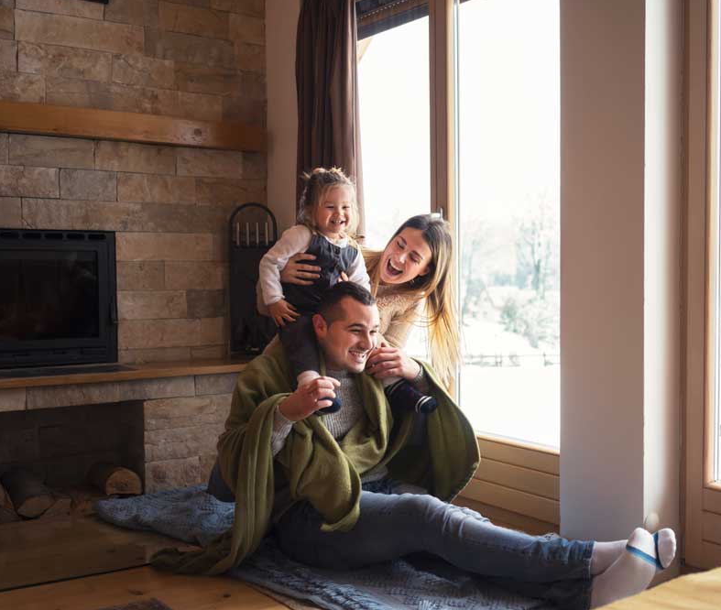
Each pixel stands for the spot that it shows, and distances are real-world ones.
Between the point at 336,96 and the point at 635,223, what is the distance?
1781 mm

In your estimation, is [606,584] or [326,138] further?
[326,138]

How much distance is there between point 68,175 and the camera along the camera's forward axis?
417 centimetres

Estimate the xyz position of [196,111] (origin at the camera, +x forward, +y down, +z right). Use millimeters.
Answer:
(4546, -1033, -874)

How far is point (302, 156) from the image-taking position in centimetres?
418

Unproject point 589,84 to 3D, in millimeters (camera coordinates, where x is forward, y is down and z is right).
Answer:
(2785, -721, 749)

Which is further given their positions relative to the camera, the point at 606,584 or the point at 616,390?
the point at 616,390

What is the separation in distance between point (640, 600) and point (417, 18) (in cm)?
318

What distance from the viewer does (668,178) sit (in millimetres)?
2701

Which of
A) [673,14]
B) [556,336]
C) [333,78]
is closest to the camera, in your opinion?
[673,14]

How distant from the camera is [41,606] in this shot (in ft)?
8.00

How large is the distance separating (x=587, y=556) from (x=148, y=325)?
2.78 m

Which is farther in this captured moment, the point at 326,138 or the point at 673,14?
the point at 326,138

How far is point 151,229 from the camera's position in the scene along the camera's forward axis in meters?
4.39

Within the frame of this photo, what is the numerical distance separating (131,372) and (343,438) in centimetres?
148

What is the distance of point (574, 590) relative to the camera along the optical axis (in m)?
2.30

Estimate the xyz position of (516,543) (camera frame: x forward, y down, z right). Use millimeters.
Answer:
(2350, 659, 430)

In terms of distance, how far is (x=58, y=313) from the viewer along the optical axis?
4.16m

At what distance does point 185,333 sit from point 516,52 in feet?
7.32

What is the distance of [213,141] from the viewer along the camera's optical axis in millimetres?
4510

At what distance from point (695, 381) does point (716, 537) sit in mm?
486

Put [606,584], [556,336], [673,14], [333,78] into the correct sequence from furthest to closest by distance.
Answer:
[333,78] → [556,336] → [673,14] → [606,584]

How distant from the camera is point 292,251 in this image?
307cm
